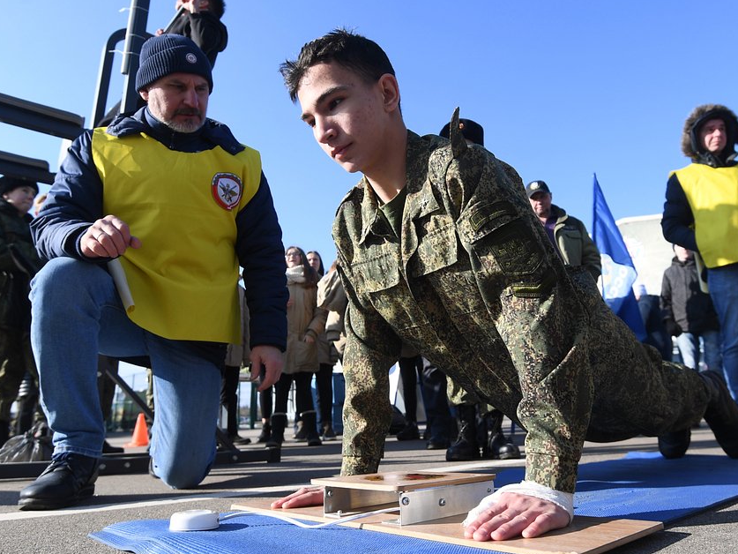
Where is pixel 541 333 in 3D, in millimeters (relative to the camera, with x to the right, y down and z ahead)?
(408, 135, 1460)

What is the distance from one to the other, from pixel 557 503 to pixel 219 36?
4.12 m

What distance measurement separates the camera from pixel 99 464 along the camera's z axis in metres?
2.24

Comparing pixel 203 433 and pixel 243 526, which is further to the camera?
pixel 203 433

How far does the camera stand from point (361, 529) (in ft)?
4.59

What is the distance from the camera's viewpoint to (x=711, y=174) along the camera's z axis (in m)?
4.50

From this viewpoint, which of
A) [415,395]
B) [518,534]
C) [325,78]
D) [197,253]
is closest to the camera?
[518,534]

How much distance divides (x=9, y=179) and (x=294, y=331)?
9.31 feet

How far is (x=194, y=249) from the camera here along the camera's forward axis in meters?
2.45

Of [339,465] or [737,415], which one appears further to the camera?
[339,465]

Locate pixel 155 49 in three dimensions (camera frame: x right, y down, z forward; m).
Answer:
(-0.91, -0.97, 2.66)

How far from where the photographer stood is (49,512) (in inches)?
75.7

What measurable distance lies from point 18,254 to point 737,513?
4339mm

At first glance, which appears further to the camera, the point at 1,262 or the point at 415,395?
the point at 415,395

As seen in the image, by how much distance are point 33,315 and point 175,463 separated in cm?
80

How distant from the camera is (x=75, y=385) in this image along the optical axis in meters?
2.13

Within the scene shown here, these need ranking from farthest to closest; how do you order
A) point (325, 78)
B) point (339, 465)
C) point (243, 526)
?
point (339, 465), point (325, 78), point (243, 526)

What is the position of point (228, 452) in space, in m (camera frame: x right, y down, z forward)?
(-0.84, 1.05, 3.65)

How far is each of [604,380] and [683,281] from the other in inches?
189

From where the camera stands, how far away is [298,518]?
1530 millimetres

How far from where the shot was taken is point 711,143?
459 cm

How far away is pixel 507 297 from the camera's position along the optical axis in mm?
1547

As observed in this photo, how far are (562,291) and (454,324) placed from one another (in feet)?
1.47
